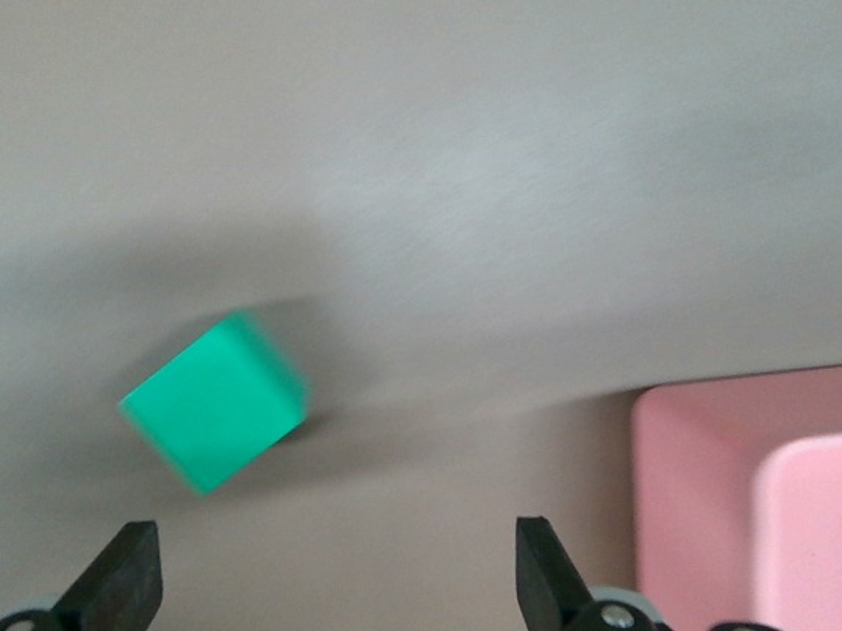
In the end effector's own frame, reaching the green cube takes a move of 5 centimeters left, 2 centimeters up and 7 centimeters forward.
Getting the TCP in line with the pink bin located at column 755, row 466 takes 14 centimeters right and 0 centimeters up.
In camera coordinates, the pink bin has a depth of 20 centimeters.
